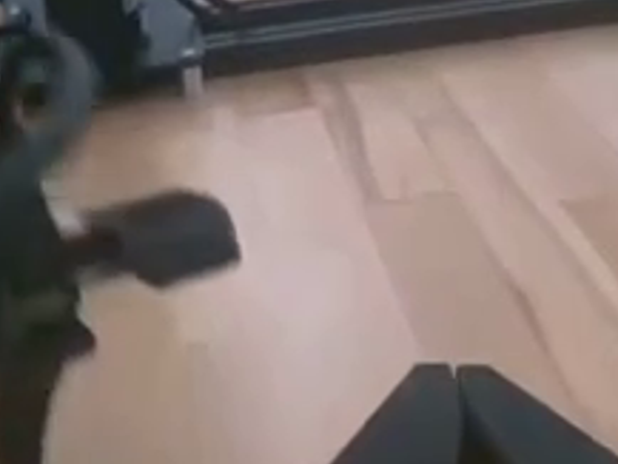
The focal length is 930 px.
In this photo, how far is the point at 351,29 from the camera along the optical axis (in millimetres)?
592

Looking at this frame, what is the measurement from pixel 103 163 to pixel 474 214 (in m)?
0.20

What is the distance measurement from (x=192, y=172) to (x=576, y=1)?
0.944 ft

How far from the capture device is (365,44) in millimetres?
594

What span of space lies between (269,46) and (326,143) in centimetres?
11.1

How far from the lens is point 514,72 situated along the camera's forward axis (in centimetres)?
56.2

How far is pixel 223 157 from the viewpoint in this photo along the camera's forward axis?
0.50 m

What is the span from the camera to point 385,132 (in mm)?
510

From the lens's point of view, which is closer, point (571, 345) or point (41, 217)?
point (41, 217)

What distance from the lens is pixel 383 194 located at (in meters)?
0.46

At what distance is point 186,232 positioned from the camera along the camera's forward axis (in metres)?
0.26

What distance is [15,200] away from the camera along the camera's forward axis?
192 mm

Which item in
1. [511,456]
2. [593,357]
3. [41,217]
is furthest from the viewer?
[593,357]

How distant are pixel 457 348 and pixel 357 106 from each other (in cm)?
21.4

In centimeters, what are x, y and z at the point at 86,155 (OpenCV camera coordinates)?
(-12.1, -4.2, 51.7)

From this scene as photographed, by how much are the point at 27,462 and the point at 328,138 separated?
290mm

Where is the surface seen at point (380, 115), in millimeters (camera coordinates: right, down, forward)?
(41, -66, 529)

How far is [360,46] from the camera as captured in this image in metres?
0.59

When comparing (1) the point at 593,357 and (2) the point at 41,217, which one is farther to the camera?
(1) the point at 593,357

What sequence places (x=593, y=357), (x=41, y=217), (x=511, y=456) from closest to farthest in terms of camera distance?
(x=511, y=456), (x=41, y=217), (x=593, y=357)

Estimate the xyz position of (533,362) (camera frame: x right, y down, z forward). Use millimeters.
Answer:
(88, 51, 353)

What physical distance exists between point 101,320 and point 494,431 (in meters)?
0.33
